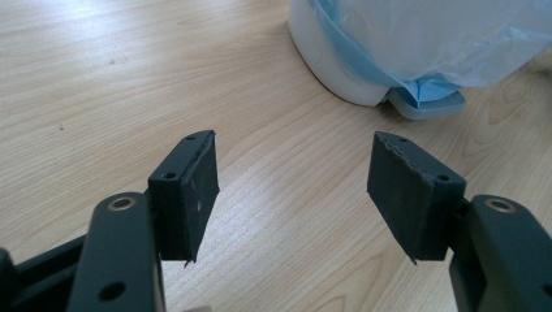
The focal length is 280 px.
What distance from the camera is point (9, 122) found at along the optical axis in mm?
196

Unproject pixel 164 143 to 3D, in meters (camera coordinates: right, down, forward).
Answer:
(-0.082, -0.009, 0.209)

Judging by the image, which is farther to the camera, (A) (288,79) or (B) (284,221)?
(A) (288,79)

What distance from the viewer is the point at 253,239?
181 millimetres

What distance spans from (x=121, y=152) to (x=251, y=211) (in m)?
0.101

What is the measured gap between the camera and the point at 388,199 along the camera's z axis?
3.89 inches

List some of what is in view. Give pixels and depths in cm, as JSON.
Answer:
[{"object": "liner", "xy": [422, 44], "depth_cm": 18.5}]

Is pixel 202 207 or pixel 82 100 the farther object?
pixel 82 100

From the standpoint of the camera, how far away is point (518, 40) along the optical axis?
0.606ft

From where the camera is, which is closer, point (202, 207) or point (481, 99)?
point (202, 207)

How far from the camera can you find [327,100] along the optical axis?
26.9 cm

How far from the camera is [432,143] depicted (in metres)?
0.262

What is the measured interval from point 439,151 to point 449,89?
0.056 metres

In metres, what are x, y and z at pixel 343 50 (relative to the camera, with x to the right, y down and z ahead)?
(0.055, -0.087, 0.230)

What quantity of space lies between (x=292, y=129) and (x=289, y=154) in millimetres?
26

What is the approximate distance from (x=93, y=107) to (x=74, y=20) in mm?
121

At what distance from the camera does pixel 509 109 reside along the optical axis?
0.315 m

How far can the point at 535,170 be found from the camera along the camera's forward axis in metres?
0.265
